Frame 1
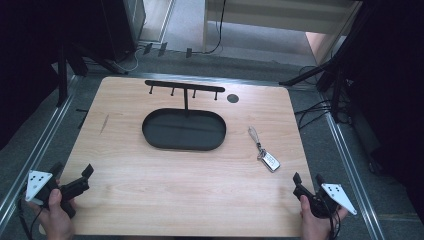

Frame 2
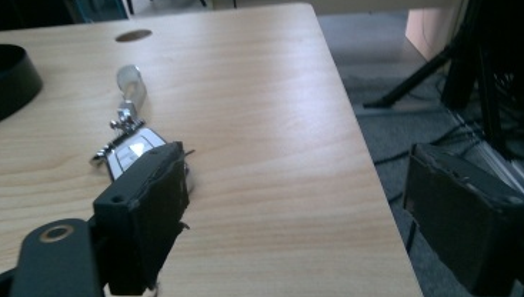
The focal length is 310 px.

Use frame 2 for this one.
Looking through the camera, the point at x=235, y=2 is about 146.8 cm away.
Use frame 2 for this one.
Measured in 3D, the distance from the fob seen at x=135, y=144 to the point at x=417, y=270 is 83.9 cm.
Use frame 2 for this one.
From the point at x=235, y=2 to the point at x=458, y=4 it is 105.0 cm.
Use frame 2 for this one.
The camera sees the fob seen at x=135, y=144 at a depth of 19.8 cm.
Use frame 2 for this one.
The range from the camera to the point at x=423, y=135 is 122.4 cm.
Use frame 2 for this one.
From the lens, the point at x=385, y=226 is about 14.9 cm away.
